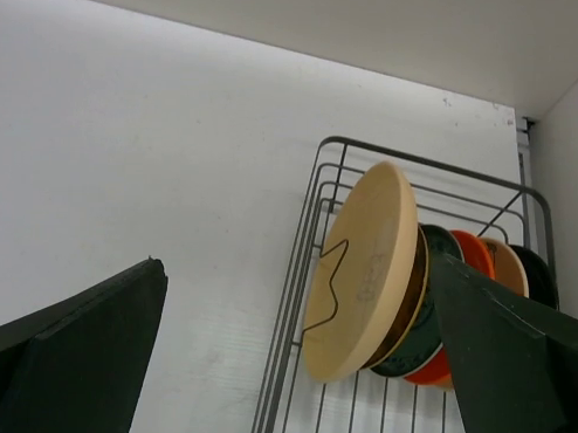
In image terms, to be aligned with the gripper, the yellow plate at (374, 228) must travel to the left.
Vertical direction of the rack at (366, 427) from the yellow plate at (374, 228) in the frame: down
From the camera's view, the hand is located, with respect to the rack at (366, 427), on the left.
